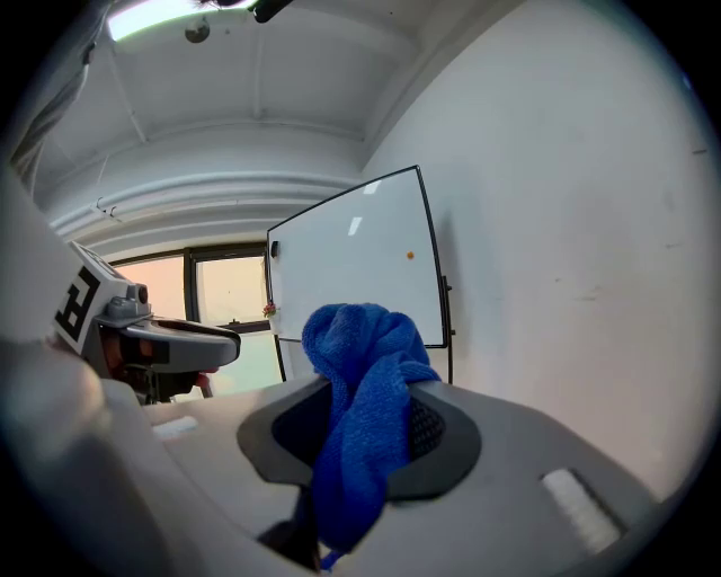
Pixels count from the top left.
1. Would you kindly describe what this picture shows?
A fisheye view from a gripper shows a bunched blue cloth in its jaws, with a whiteboard, pale walls, windows and another grey device in the room beyond.
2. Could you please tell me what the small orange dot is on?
The small orange dot is on the whiteboard.
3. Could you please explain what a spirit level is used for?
A spirit level is used to check whether a surface is perfectly horizontal or vertical.
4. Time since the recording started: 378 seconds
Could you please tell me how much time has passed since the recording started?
378 seconds
5. What's the camera depth reading for the spot at pixel [397, 132]?
approximately 120.6 cm
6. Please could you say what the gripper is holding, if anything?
The gripper is holding a blue cloth.
